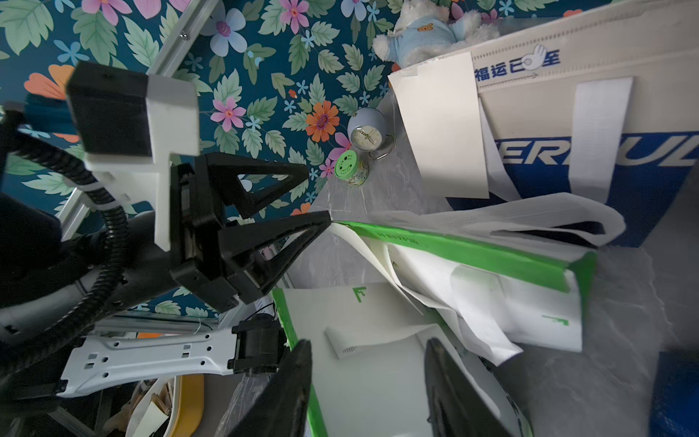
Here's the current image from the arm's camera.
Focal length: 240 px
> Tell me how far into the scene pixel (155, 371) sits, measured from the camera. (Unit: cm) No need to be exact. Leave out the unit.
36
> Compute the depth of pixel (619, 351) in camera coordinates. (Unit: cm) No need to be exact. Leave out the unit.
26
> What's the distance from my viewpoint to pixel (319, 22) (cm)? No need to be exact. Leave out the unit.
54
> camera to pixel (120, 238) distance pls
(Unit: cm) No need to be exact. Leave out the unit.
16
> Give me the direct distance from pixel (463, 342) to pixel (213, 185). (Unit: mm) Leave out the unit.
261
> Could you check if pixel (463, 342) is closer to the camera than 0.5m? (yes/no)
yes
